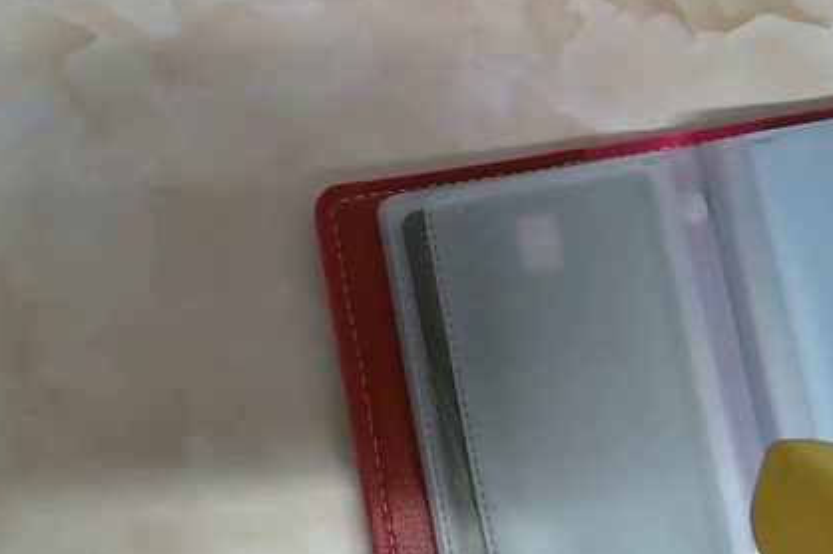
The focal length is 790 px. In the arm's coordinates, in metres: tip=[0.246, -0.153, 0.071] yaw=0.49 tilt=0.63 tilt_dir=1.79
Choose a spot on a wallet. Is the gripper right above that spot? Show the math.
Wallet: pixel (363, 361)
Where the gripper would land: (307, 408)
Offset right in the picture ≈ 0.010 m
Offset up in the picture ≈ 0.010 m
Picture right, in the arm's axes = (cos(yaw), sin(yaw)) = (cos(0.49), sin(0.49)) = (0.882, 0.471)
Picture up, in the arm's axes = (-sin(yaw), cos(yaw)) = (-0.471, 0.882)
Move = offset right × picture right + offset up × picture up = 0.010 × (0.882, 0.471) + 0.010 × (-0.471, 0.882) = (0.004, 0.014) m
Goal = tip + move = (0.246, -0.153) + (0.004, 0.014) = (0.250, -0.139) m
Length of the move = √(0.004² + 0.014²) = 0.015 m
Lined up (within 0.02 m)? 0.015 < 0.02, so yes
